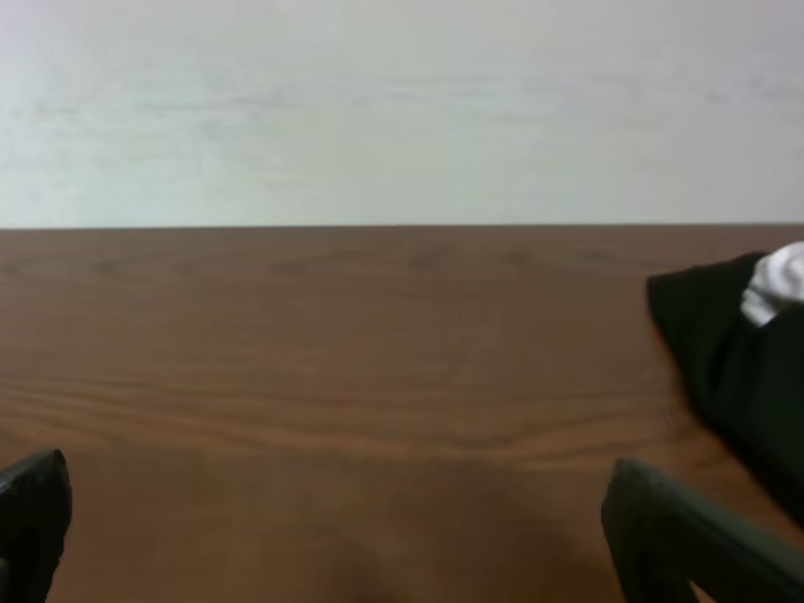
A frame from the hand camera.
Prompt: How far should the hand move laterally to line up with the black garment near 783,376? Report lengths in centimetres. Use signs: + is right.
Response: +26.0

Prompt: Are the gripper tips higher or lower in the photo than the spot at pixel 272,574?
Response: higher

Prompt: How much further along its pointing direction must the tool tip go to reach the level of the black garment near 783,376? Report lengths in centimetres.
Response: 19.9

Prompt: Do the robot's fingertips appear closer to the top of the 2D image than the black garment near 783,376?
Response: no

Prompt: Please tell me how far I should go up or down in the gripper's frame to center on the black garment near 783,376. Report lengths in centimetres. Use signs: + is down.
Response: +10.1

